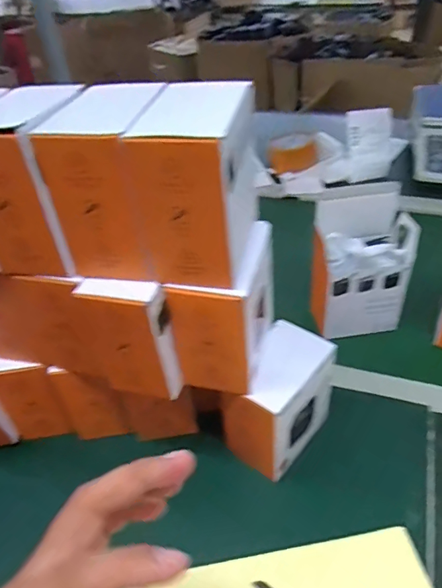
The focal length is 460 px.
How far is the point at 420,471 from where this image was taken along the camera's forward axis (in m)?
0.447

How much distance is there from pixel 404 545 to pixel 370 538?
0.091ft

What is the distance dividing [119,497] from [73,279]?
0.611ft

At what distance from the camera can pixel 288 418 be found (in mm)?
408

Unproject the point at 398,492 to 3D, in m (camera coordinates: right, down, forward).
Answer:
(0.168, 0.188, 0.437)

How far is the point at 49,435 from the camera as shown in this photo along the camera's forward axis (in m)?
0.499

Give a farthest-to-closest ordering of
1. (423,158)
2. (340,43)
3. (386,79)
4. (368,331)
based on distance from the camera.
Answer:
(340,43) > (386,79) > (423,158) > (368,331)

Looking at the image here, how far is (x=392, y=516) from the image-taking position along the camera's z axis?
422 mm

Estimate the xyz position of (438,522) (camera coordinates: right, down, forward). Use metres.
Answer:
(0.193, 0.203, 0.409)

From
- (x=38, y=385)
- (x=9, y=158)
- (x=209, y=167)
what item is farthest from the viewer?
(x=38, y=385)

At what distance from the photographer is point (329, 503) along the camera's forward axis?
43.6 cm

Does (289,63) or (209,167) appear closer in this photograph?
(209,167)

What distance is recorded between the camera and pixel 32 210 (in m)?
0.328

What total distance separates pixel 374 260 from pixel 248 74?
172.6 cm

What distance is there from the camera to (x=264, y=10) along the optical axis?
234.1 centimetres

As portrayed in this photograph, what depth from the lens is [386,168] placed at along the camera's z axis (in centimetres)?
86.7

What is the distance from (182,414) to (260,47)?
185.5cm

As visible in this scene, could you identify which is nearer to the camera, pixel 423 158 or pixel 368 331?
pixel 368 331

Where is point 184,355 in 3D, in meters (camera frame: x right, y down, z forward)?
(-0.029, 0.050, 0.375)

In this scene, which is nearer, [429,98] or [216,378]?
[216,378]

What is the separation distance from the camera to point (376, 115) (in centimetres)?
84.2

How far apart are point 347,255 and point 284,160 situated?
44.3 centimetres

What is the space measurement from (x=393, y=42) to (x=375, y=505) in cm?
193.2
